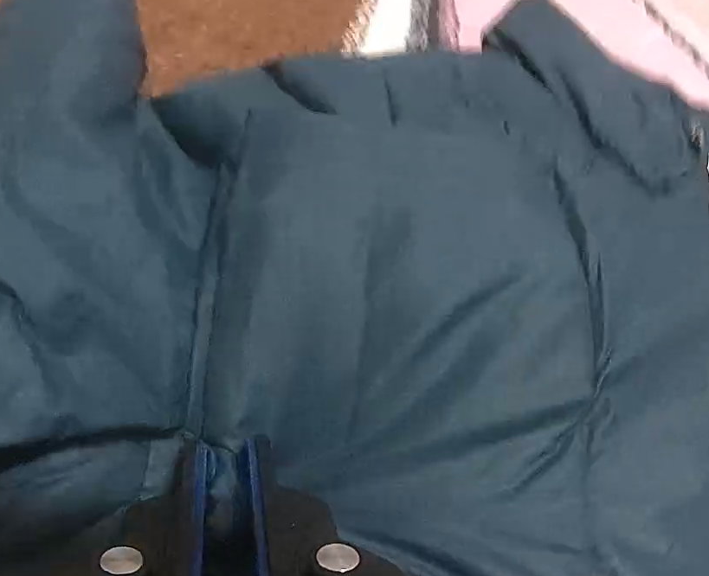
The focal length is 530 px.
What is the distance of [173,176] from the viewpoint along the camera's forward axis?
0.150 metres

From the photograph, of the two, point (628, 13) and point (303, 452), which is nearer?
point (303, 452)

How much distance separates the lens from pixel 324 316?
5.03 inches

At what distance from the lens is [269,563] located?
7.1 cm

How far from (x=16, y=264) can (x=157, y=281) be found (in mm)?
32

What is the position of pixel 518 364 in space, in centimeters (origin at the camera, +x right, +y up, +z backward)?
(4.4, -1.9, -13.6)

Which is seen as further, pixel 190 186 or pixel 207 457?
pixel 190 186

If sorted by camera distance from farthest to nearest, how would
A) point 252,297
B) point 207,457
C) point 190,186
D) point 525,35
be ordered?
point 525,35 → point 190,186 → point 252,297 → point 207,457

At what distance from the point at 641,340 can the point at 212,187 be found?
0.470 feet

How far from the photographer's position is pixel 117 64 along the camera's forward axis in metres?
0.134

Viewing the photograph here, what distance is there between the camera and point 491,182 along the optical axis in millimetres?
181

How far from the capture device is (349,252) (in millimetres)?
141

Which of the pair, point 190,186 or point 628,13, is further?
point 628,13

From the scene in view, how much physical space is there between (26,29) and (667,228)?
244 mm

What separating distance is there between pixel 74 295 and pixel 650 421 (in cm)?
15.6

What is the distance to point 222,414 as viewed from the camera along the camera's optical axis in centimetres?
10.9

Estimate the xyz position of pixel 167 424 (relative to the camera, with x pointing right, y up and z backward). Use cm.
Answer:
(-3.8, -2.8, -10.4)

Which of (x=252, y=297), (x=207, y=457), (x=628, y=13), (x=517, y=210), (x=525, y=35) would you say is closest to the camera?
(x=207, y=457)

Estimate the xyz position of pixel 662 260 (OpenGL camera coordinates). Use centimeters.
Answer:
(12.2, 1.3, -18.4)

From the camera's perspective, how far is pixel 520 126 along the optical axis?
0.690 feet

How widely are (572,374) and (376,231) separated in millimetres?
68

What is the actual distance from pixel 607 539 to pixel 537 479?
0.088 ft

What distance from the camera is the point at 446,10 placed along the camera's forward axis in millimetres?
360
